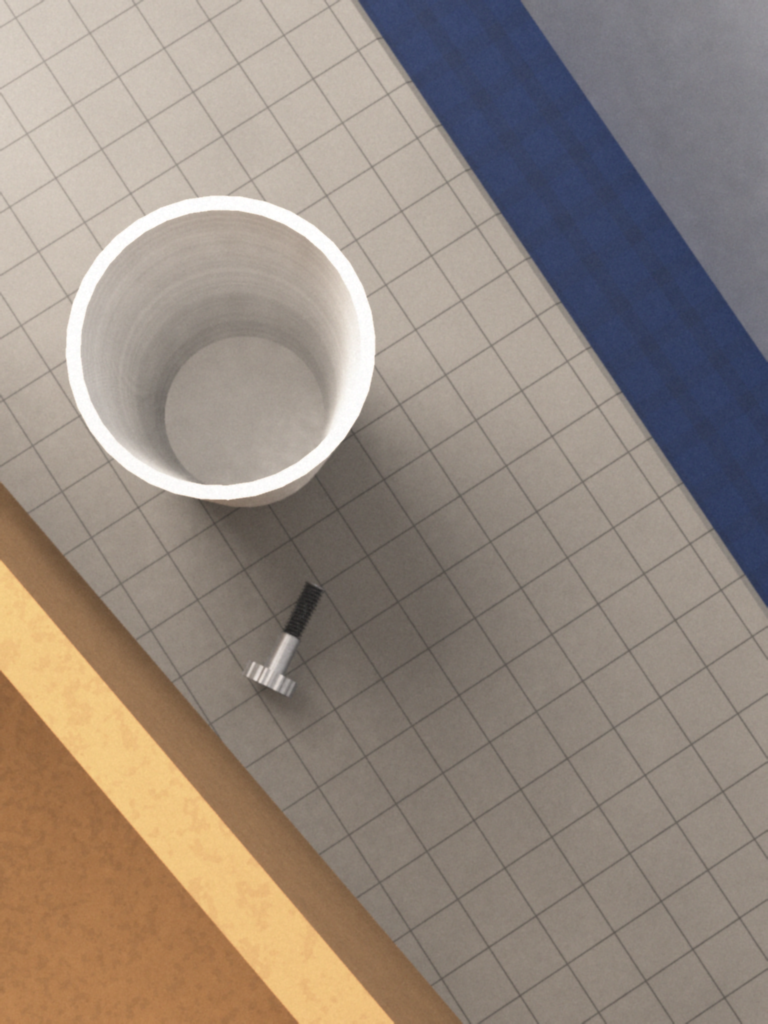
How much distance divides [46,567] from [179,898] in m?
0.137

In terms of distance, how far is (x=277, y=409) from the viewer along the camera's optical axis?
589 millimetres

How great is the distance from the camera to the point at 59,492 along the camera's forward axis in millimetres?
590

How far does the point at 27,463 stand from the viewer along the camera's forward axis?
0.591 m

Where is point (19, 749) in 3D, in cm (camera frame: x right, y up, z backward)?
(-9.5, -6.2, -57.9)

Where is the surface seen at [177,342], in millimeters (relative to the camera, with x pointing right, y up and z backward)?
(-53, 44, -574)

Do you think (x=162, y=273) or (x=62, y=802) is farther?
(x=62, y=802)

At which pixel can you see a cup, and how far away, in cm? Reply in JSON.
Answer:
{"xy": [221, 350], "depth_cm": 59.1}

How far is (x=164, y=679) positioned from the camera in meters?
0.559

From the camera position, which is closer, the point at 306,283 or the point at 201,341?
the point at 306,283

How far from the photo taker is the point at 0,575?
0.366m

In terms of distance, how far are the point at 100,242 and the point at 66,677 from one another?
0.255 m

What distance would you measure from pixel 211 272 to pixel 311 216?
0.067m

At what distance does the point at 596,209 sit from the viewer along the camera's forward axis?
49.44 inches

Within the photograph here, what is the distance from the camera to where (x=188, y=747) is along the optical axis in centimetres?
43.2

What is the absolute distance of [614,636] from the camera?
586 mm

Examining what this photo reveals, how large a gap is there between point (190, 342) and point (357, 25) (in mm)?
102
